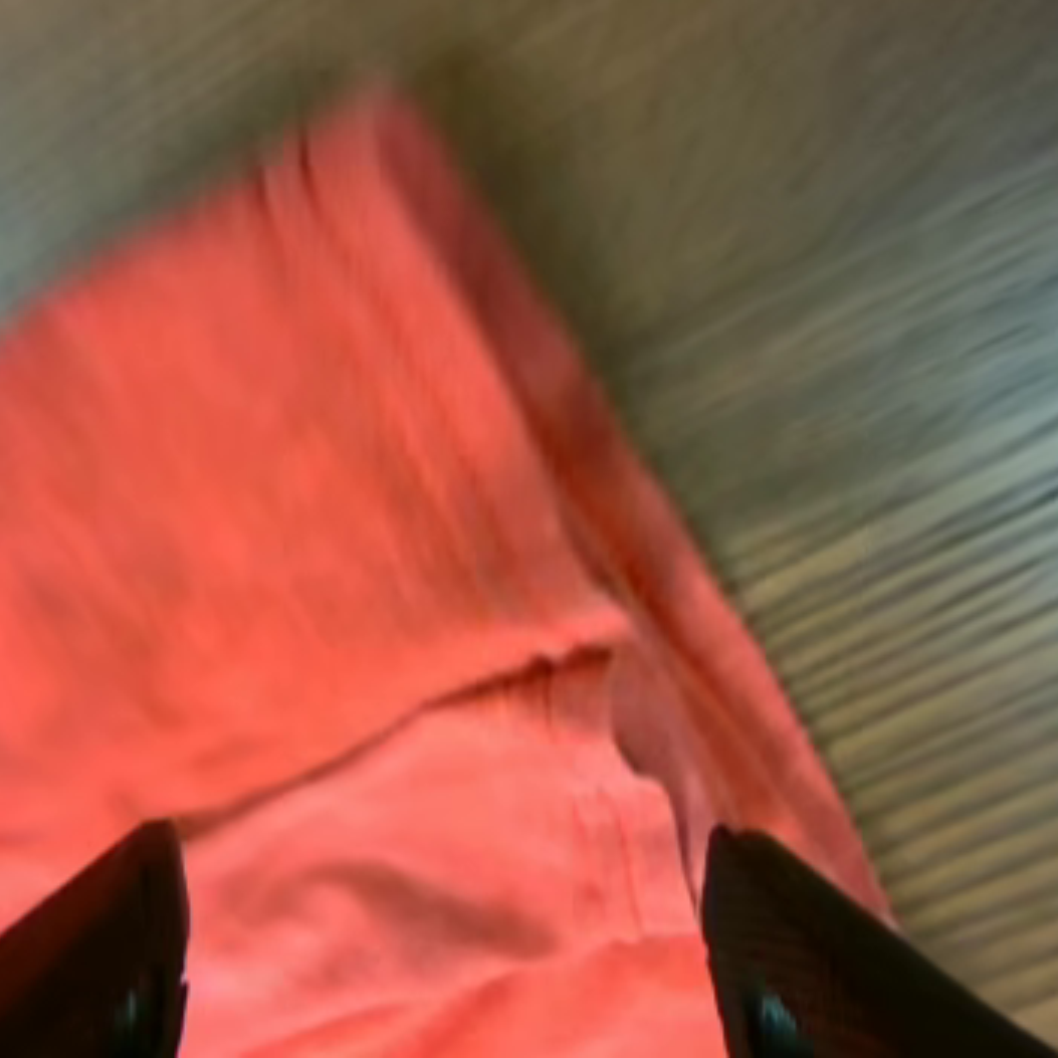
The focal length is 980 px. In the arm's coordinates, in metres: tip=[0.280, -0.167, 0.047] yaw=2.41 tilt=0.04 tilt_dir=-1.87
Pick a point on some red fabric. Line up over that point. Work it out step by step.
Red fabric: pixel (251, 574)
Spot straight below the gripper: (475, 588)
Offset right in the picture ~ -0.035 m
Offset up in the picture ~ 0.000 m
Picture right, in the arm's axes = (cos(yaw), sin(yaw)) = (cos(2.41), sin(2.41)) = (-0.744, 0.668)
Picture up, in the arm's axes = (-sin(yaw), cos(yaw)) = (-0.668, -0.744)
Move = offset right * picture right + offset up * picture up = -0.035 * (-0.744, 0.668) + 0.000 * (-0.668, -0.744) = (0.026, -0.023) m
Target = tip + move = (0.280, -0.167) + (0.026, -0.023) = (0.306, -0.190) m
Length of the move = sqrt(0.026**2 + (-0.023)**2) = 0.035 m
Lined up to begin with (within 0.02 m)? 0.035 >= 0.02, so no
